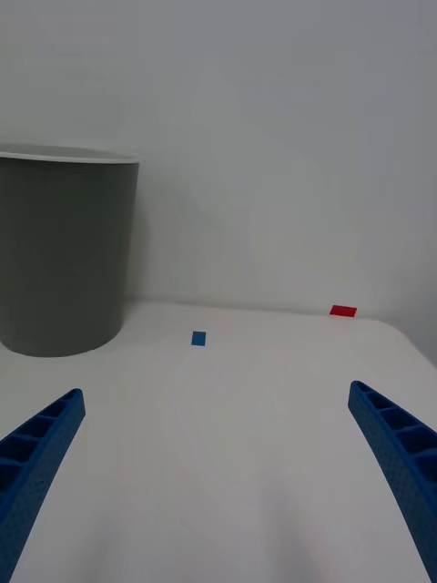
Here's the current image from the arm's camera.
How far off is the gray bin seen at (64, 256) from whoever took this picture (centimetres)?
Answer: 37.2
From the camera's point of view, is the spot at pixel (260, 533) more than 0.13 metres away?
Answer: Yes
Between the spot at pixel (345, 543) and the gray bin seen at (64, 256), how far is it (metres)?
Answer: 0.353
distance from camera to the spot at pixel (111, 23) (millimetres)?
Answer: 440
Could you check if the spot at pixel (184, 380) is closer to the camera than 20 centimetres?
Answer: No
